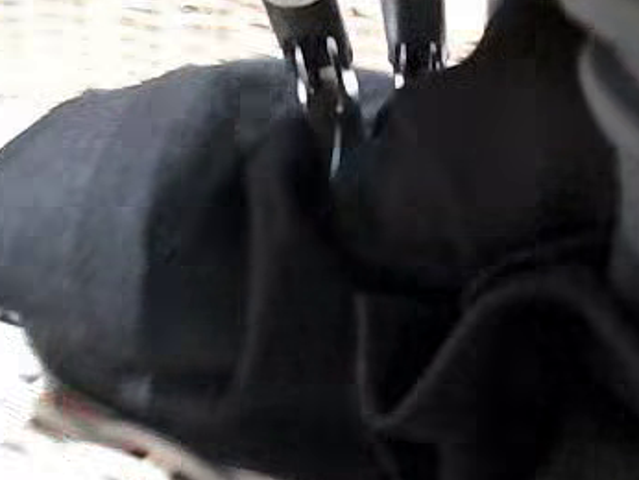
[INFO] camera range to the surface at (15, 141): 0.126 m
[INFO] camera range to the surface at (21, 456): 0.110 m
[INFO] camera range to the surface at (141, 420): 0.112 m
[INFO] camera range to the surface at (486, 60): 0.091 m
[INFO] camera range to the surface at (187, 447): 0.109 m
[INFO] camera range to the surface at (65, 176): 0.117 m
